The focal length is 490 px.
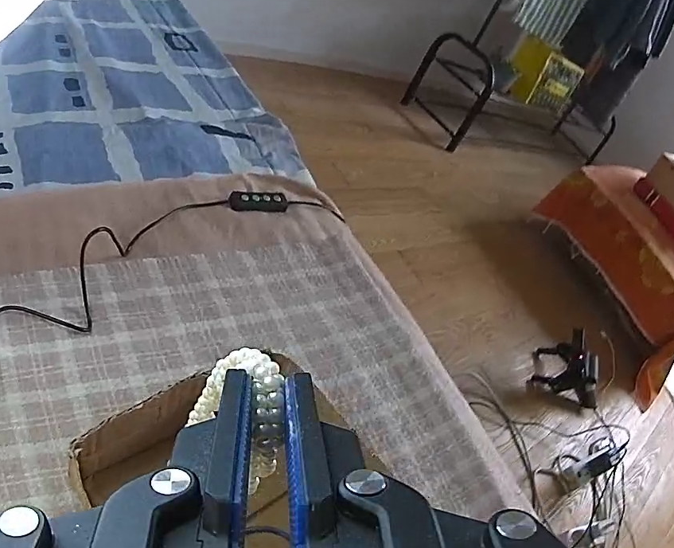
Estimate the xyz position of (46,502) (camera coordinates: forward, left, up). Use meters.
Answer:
(0.253, 0.183, -0.152)

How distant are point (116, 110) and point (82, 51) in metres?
0.192

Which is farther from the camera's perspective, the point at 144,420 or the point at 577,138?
the point at 577,138

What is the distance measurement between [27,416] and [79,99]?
46.9 cm

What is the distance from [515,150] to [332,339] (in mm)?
2013

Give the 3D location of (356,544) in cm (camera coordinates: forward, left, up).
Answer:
(6.7, -0.4, -4.1)

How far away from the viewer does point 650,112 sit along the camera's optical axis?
7.806 feet

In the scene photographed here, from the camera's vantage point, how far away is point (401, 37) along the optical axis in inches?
75.34

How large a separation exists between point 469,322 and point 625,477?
1.993ft

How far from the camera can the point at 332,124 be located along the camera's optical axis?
1.527 m

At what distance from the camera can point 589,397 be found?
43.08 inches

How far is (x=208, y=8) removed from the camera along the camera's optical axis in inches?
55.55

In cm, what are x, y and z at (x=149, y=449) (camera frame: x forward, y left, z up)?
(30.7, 12.7, -12.3)

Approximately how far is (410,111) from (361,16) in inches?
16.88

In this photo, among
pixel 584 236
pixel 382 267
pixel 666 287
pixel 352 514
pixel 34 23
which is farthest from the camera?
pixel 584 236

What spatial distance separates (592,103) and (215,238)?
2295 mm

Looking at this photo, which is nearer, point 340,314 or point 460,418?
point 460,418

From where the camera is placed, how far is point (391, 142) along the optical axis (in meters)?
1.622

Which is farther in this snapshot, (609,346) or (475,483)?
(609,346)

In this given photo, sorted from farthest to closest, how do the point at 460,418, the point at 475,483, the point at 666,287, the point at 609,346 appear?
the point at 609,346 > the point at 666,287 > the point at 460,418 > the point at 475,483

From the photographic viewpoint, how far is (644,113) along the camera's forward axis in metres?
2.413

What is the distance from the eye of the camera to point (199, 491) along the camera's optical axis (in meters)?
0.073

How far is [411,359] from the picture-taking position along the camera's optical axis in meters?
0.474
